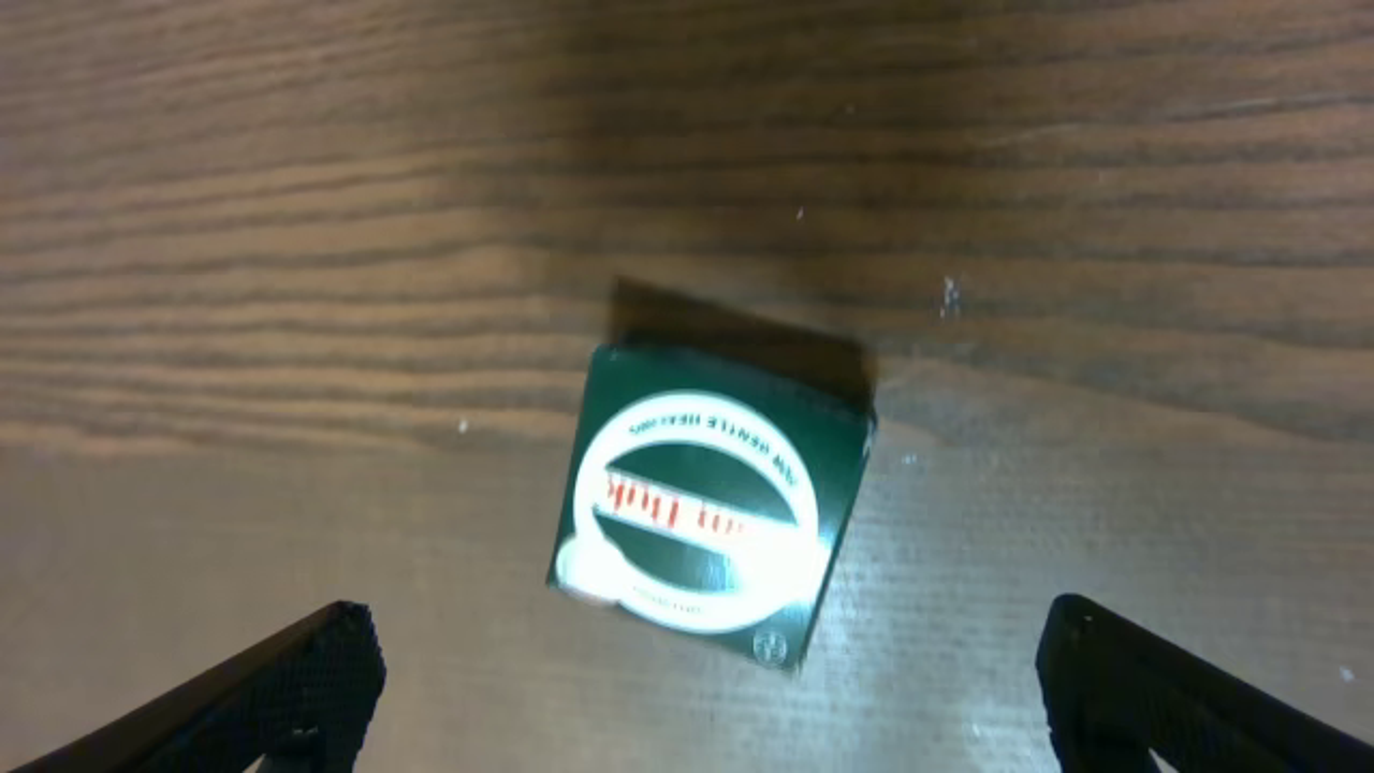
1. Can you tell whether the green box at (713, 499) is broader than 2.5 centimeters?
yes
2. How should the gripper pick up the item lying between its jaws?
Close the jaws gently on its opposite sides so it doesn't get crushed.
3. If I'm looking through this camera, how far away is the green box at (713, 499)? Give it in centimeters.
15 centimeters
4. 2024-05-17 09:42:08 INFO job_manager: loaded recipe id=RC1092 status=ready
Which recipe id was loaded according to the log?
RC1092
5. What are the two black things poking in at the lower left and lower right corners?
The gripper's fingers
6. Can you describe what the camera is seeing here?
A small dark green box with a white ring and red lettering lies on a brown wood-grain surface, with its printing upside down to the camera. Two black gripper fingers reach in from the lower corners, and bright glare washes out part of the label.
